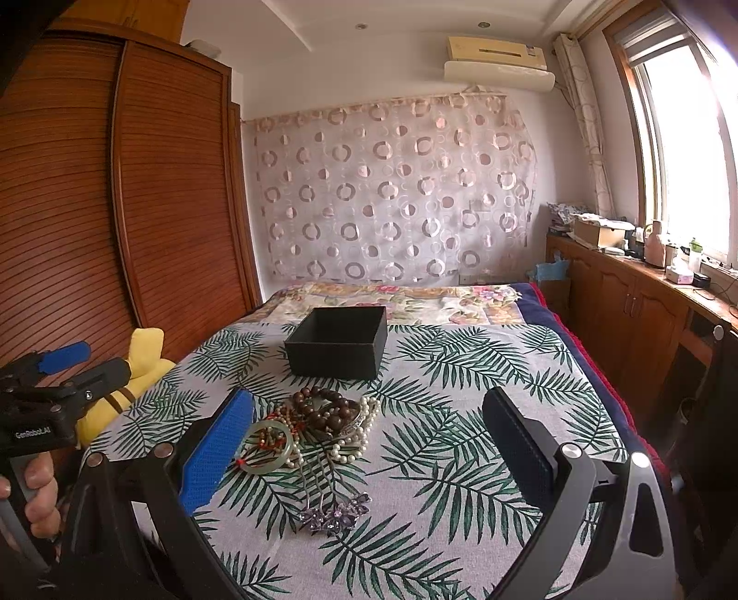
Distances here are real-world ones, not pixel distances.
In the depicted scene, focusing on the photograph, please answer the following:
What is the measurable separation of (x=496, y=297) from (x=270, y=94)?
2.40 m

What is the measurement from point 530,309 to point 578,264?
0.73 meters

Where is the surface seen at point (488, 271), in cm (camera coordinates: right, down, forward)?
(96.1, -31.7, 209.5)

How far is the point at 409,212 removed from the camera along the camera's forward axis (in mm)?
2063

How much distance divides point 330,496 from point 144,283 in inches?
39.32

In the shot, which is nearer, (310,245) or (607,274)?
(607,274)

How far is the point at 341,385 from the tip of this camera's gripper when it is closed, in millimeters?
257

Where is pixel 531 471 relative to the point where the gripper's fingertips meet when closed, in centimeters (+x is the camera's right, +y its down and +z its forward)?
(4.7, 1.0, -6.6)

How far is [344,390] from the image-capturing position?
36.3 cm

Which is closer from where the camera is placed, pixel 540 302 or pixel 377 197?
pixel 540 302

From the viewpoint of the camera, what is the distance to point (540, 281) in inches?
63.37

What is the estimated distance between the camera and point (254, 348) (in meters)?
0.49

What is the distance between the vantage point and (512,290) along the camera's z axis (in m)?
1.38

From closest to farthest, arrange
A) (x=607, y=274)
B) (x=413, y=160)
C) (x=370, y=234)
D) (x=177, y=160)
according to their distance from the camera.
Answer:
(x=177, y=160)
(x=607, y=274)
(x=413, y=160)
(x=370, y=234)

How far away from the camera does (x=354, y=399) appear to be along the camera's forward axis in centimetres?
34.6

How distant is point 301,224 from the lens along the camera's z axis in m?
2.23

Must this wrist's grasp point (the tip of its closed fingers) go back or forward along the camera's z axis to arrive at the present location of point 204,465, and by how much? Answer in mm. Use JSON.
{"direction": "back", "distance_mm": 63}

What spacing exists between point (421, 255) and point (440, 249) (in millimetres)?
154

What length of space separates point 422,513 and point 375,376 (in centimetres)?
20.5

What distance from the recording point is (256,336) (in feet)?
1.77

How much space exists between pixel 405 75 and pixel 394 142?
62.6 cm

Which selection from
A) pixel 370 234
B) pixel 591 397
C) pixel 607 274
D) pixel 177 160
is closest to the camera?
pixel 591 397

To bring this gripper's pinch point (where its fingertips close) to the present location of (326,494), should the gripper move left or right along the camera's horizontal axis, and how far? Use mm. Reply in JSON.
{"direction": "left", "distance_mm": 38}

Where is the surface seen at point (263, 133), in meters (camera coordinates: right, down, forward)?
(-0.886, -1.523, 1.962)

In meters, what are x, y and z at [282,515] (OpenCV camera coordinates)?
(-0.075, 0.180, 0.196)

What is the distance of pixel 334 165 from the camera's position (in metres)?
2.01
